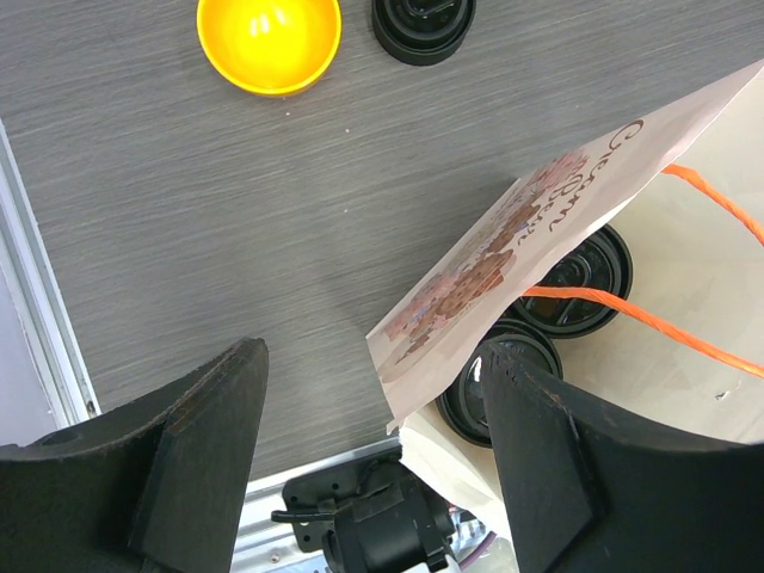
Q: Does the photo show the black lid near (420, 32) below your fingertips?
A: No.
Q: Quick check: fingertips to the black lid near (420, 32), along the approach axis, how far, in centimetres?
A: Around 33.4 cm to go.
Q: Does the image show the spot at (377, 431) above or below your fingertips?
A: The spot at (377, 431) appears below the fingertips in the image.
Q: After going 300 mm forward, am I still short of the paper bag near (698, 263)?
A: No.
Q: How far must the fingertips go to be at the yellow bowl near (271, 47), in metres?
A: That's about 0.352 m.
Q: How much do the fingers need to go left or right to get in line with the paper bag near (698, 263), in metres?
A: Roughly 0.206 m right for the paper bag near (698, 263).
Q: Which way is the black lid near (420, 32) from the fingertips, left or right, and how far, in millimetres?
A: 38 mm right to line up with the black lid near (420, 32).
